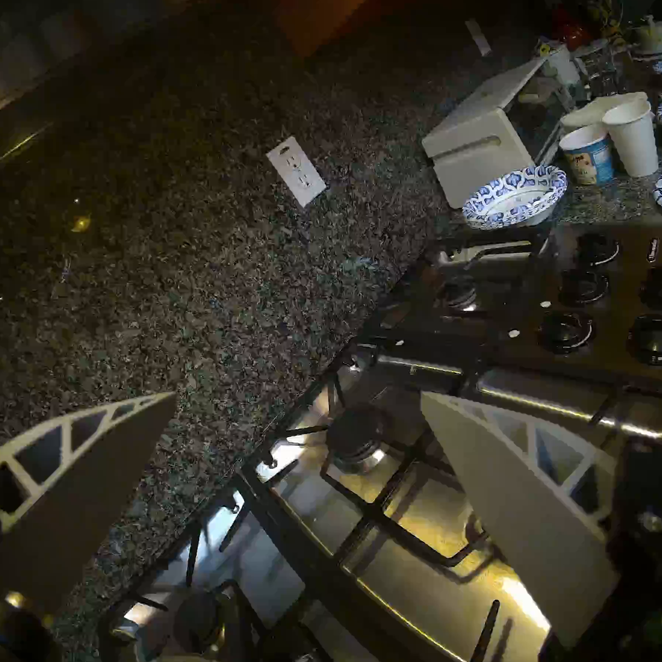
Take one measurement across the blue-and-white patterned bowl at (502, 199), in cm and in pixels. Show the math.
Actual size: about 17.8 cm
Opposite edges: (463, 205), (564, 191)
Size in the image = sqrt((564 - 463)^2 + (205 - 191)^2) = 102 px
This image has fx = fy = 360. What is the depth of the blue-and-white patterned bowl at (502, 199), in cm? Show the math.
Depth = focal length * actual size / size in the image = 360 * 17.8 / 102 = 62.8 cm
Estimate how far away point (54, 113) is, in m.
0.425
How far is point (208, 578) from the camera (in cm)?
40.3
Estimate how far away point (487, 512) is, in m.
0.078
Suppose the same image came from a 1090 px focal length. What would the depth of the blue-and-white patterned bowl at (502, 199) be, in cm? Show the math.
Depth = focal length * actual size / size in the image = 1090 * 17.8 / 102 = 190.2 cm
